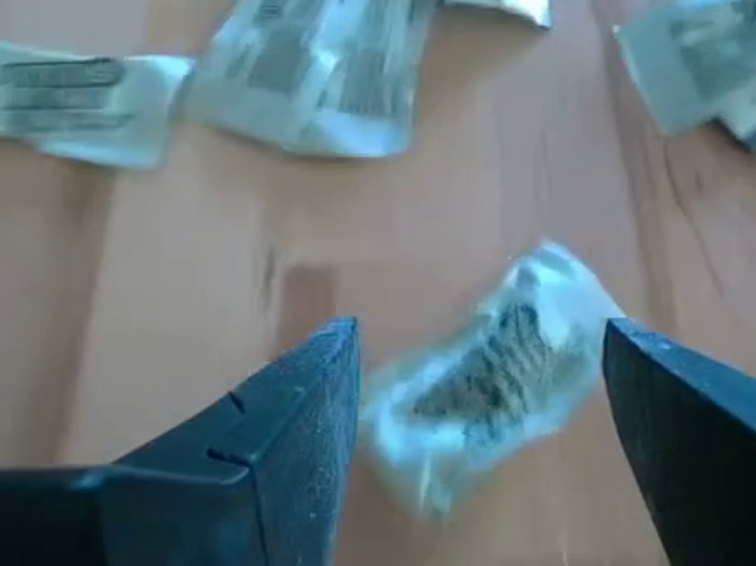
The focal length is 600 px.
how much further does the gripper need to advance to be level with the packet at column 486, row 391
I need it in millimeters. Answer in JSON.
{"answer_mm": 10}
